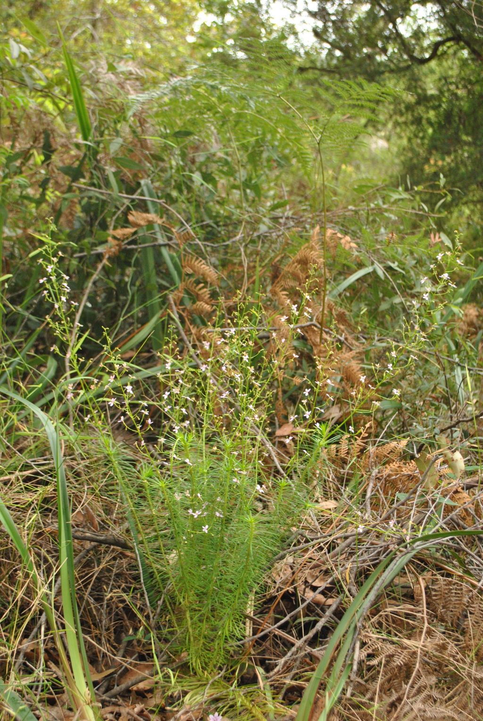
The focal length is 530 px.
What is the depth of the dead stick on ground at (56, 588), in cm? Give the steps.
Edges: (93, 542), (14, 666)
Real size ~ 37.2 cm
Size in pixels = sqrt((93 - 14)**2 + (666 - 542)**2) = 147 px
Depth = focal length * real size / size in pixels = 530 * 37.2 / 147 = 134.1 cm
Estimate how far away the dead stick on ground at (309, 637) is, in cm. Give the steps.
Edges: (342, 599), (269, 678)
Real size ~ 26.3 cm
Size in pixels = sqrt((342 - 269)**2 + (678 - 599)**2) = 108 px
Depth = focal length * real size / size in pixels = 530 * 26.3 / 108 = 129.1 cm
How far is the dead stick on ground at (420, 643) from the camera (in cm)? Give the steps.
Edges: (419, 576), (393, 720)
Real size ~ 33.6 cm
Size in pixels = sqrt((419 - 393)**2 + (720 - 576)**2) = 146 px
Depth = focal length * real size / size in pixels = 530 * 33.6 / 146 = 122.0 cm
